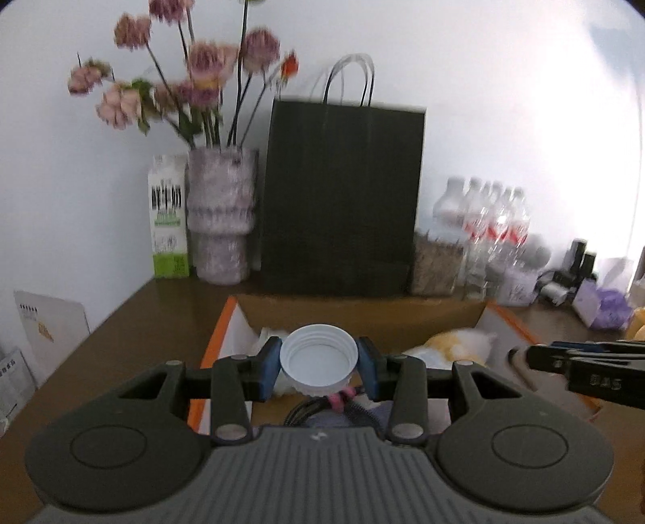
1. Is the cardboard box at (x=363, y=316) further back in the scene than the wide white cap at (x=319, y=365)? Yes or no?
Yes
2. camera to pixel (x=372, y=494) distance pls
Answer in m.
0.041 m
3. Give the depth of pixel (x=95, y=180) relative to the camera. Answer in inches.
21.8 in
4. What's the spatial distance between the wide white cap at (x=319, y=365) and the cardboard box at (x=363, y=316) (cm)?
22.6 cm
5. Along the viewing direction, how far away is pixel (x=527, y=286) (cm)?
50.1 cm
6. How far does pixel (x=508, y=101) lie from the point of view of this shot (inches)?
19.6 in
